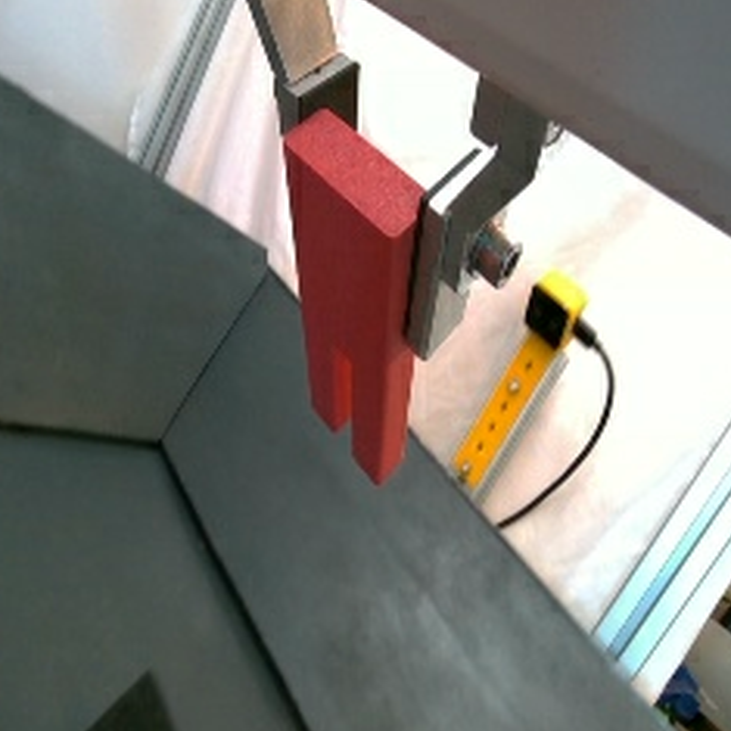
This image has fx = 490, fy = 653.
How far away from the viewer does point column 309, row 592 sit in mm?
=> 394 millimeters
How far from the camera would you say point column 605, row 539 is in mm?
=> 476 millimeters
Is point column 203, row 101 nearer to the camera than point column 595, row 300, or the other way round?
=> point column 595, row 300
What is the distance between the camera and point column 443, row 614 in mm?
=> 390 millimeters
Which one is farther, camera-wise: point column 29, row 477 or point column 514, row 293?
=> point column 514, row 293
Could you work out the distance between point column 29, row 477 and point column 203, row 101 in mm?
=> 716 millimeters
